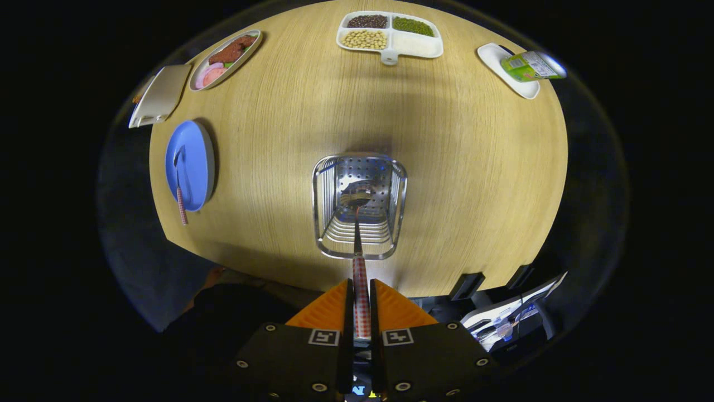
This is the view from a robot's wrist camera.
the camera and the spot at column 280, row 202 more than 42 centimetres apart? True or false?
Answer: False.
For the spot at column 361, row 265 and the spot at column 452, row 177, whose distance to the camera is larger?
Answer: The spot at column 452, row 177.
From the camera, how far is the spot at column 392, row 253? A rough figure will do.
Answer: 18 centimetres.
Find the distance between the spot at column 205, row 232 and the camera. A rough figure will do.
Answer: 32 centimetres.
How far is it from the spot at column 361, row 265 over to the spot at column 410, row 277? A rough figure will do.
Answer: 20 centimetres.
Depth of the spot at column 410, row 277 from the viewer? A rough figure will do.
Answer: 30 centimetres.
